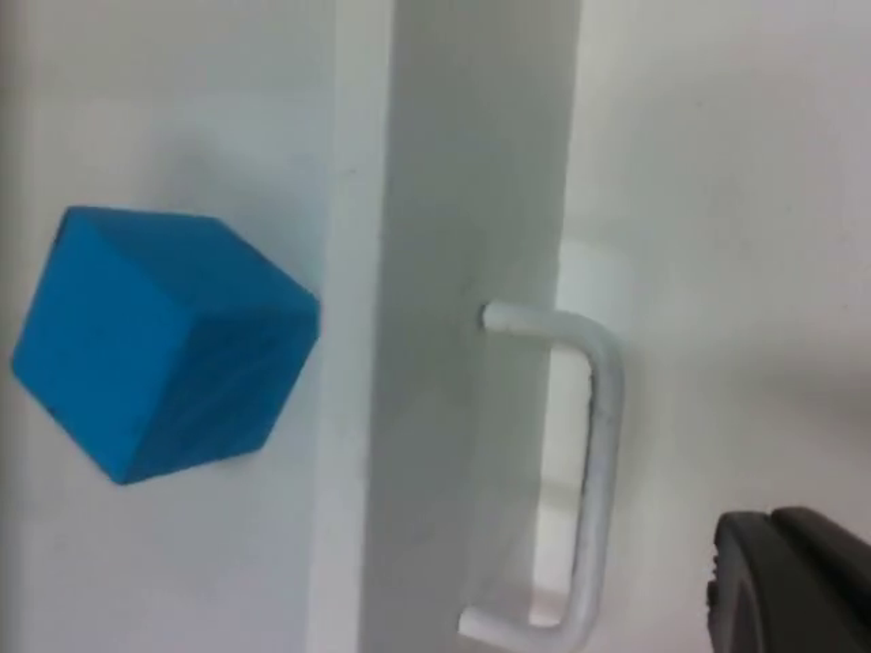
Input: Checking: how far is the blue block from my camera right now (millimetres)?
Output: 188 mm
Input: From this photo, how wide is the blue block (millimetres)?
Output: 68 mm
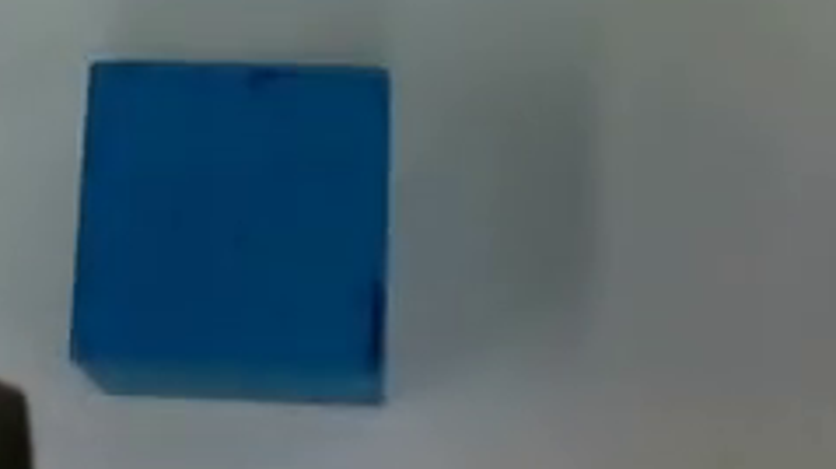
Input: Checking: how far is the blue block from my camera right now (millimetres)?
Output: 342 mm
